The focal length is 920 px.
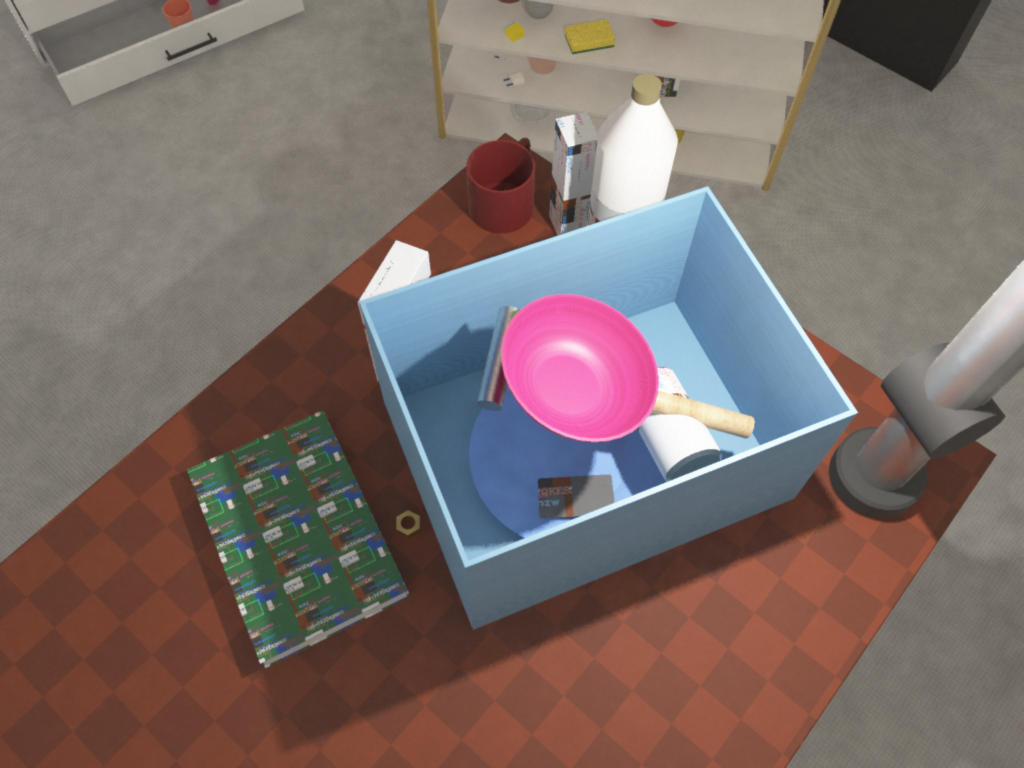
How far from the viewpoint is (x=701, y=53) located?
2.122 metres

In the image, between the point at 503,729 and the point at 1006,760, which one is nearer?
the point at 503,729

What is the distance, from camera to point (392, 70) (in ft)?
8.301

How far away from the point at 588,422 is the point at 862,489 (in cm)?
34.4

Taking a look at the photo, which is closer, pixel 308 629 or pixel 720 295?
pixel 308 629

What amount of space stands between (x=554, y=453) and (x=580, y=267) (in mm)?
221

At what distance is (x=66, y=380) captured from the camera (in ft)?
6.761

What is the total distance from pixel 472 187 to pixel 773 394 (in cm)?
46.8

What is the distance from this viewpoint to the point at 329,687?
0.969 m

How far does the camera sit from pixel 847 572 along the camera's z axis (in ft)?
3.384

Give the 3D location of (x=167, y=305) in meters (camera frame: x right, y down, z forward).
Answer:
(-0.804, -0.183, 2.158)

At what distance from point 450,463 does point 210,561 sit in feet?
0.951

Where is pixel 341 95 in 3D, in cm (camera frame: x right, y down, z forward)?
(-45.8, -77.5, 248.4)

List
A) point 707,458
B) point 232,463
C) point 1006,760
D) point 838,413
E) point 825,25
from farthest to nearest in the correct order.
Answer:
point 825,25 > point 1006,760 > point 232,463 > point 707,458 > point 838,413

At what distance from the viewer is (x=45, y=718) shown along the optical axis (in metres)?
0.952

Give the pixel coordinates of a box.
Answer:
(572,172)

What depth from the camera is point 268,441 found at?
3.534 feet

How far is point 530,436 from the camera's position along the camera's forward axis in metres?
1.102

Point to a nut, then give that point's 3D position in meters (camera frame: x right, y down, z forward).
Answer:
(405, 517), at (-0.121, 0.151, 1.049)
